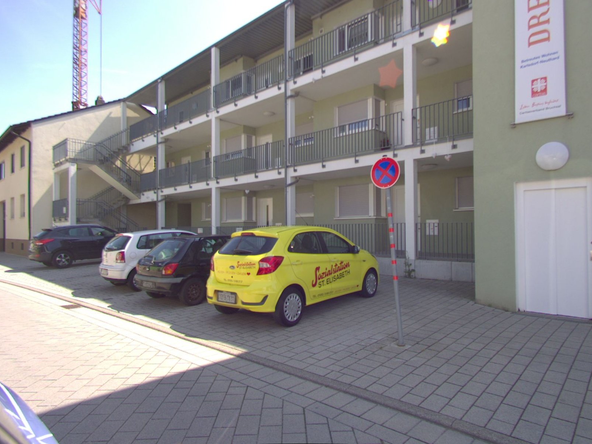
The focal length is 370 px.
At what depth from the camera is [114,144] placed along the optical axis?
23.8m

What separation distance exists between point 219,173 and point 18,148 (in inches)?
615

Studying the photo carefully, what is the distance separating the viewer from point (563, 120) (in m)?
5.86

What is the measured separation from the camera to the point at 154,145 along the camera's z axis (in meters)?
20.5

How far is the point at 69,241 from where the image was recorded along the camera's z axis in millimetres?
14987

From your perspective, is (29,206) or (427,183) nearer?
(427,183)

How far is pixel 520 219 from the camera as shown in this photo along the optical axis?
252 inches

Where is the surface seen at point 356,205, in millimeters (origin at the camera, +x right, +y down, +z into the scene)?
(2198, -581, 13198)

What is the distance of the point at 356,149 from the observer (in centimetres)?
1299

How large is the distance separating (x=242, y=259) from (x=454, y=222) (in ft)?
26.1

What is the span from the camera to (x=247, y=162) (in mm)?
14716

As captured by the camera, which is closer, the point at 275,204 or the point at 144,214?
the point at 275,204

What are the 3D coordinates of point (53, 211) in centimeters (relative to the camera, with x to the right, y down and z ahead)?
(-1326, -58, 2066)

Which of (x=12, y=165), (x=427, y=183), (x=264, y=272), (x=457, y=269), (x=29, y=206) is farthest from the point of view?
(x=12, y=165)

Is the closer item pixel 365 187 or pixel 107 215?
pixel 365 187

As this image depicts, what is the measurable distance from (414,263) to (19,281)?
1283 centimetres

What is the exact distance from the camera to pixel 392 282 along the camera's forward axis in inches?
388

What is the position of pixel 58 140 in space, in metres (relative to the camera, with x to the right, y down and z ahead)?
(-13.64, -4.55, 21.70)

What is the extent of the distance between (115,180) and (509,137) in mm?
19837

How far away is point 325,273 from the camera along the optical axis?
20.8 feet

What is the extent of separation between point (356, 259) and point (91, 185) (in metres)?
20.9

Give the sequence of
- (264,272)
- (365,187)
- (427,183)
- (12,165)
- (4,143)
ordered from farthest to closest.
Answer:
1. (12,165)
2. (4,143)
3. (365,187)
4. (427,183)
5. (264,272)

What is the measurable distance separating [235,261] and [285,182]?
7.51 meters
